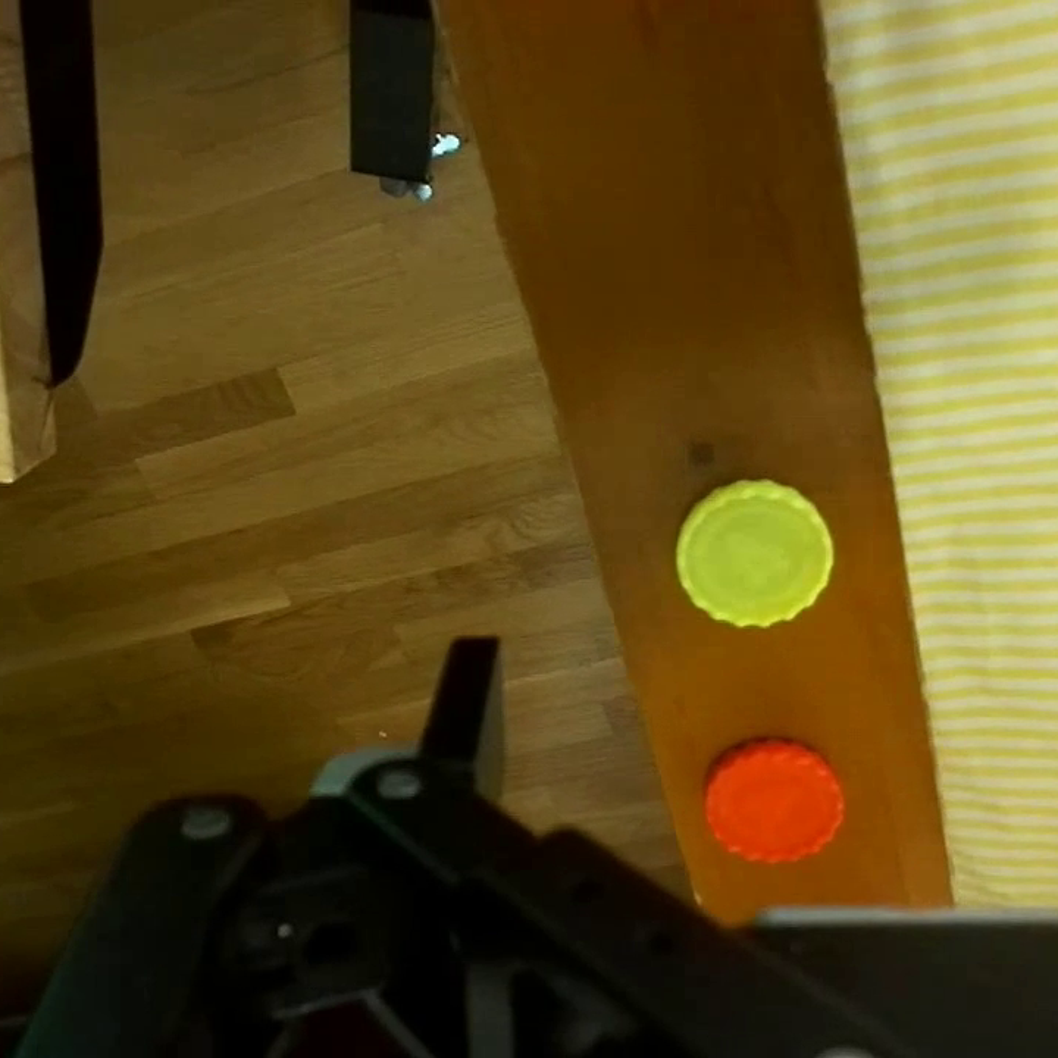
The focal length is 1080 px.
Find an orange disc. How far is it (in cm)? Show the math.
Pixel: (776, 798)
Edges: (706, 800), (844, 800)
Apparent size = 844 - 706 = 138 px
Real size: about 3.2 cm
Distance from the camera = focal length * real size / apparent size = 1080 * 3.2 / 138 = 25.0 cm
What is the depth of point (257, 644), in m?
1.337
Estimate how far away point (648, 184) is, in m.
0.197
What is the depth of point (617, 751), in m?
1.369
